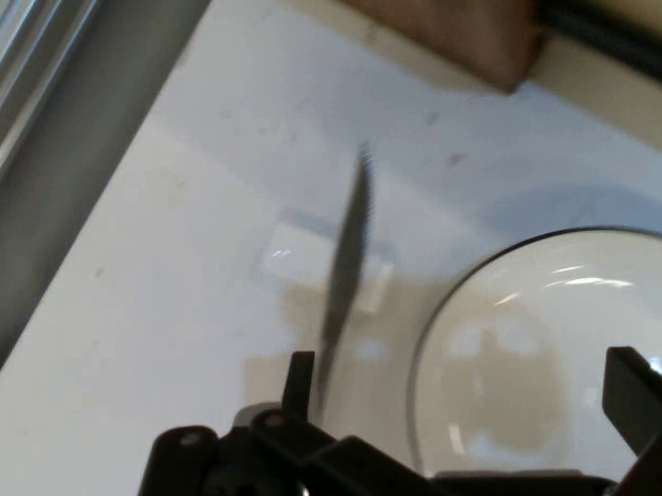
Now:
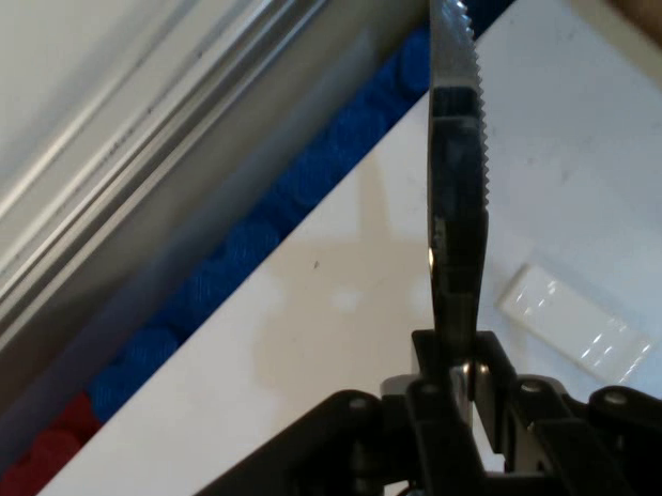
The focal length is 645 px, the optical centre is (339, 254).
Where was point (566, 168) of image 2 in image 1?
[294, 131]
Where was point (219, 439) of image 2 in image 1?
[37, 471]
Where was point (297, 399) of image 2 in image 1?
[101, 412]
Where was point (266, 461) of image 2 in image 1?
on the gripper
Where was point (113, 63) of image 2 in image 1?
out of view
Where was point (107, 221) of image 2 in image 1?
out of view
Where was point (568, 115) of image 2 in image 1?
[286, 82]
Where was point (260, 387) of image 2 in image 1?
[65, 410]
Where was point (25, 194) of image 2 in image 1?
out of view
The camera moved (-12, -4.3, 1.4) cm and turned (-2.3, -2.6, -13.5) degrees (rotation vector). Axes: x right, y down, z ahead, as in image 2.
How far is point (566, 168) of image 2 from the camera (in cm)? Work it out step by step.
Match in image 1: (294, 131)
Lens distortion: small
Without the rotation = (294, 131) rotated by (2.3, 2.6, 13.5) degrees = (356, 101)
Disparity in x = 356 - 566 = -210 px
Pixels from centre = 356 - 339 = 17 px
Depth = (focal length · move right - pixels from centre · move ahead) / disparity = (645 · (-12) - 17 · 1.4) / (-210) = (-7740 - 23.8) / (-210) = -7763.8 / (-210) = 37.0 cm
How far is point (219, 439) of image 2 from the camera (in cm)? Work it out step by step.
Match in image 1: (37, 471)
Lens distortion: small
Without the rotation = (37, 471) rotated by (2.3, 2.6, 13.5) degrees = (37, 368)
Disparity in x = 37 - 219 = -182 px
Pixels from centre = 37 - 339 = -302 px
Depth = (focal length · move right - pixels from centre · move ahead) / disparity = (645 · (-12) - (-302) · 1.4) / (-182) = (-7740 - (-422.8)) / (-182) = -7317.2 / (-182) = 40.2 cm
